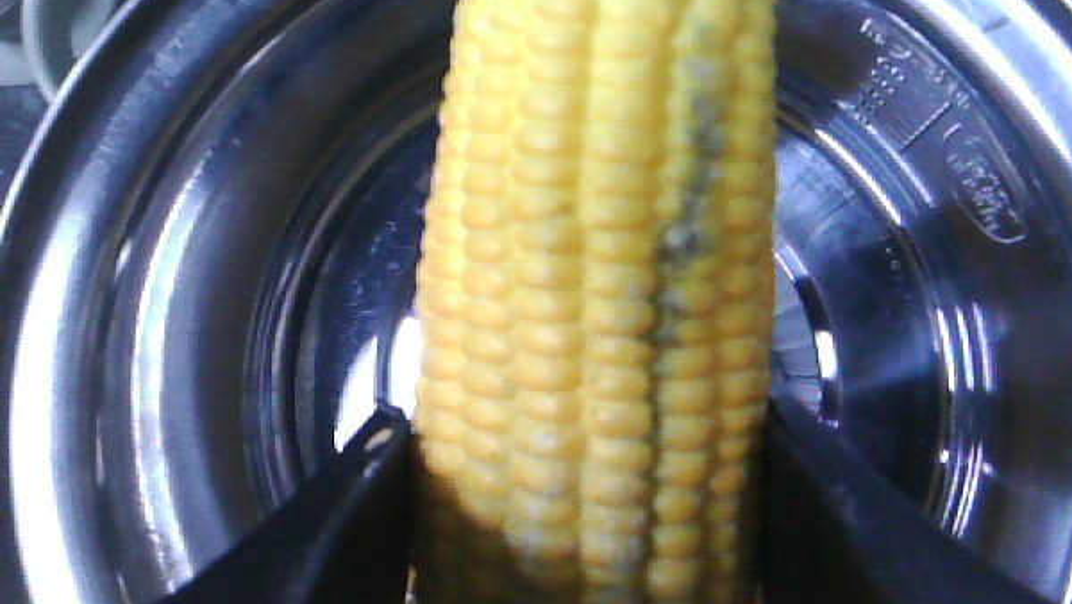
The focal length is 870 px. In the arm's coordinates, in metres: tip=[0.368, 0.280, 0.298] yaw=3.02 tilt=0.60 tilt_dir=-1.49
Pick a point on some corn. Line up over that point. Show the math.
Corn: at (594, 279)
Spot straight below the gripper: (583, 467)
Offset right in the image ≈ 0.006 m
Offset up in the image ≈ 0.021 m
Image right, in the arm's axes = (cos(yaw), sin(yaw)) = (cos(3.02), sin(3.02)) = (-0.993, 0.121)
Image up, in the arm's axes = (-sin(yaw), cos(yaw)) = (-0.121, -0.993)
Move = offset right × image right + offset up × image up = 0.006 × (-0.993, 0.121) + 0.021 × (-0.121, -0.993) = (-0.008, -0.020) m
New position = tip + move = (0.368, 0.280) + (-0.008, -0.020) = (0.360, 0.260) m
Length of the move = √((-0.008)² + (-0.020)²) = 0.022 m
Lined up before the move (within 0.02 m)? 0.022 ≥ 0.02, so no
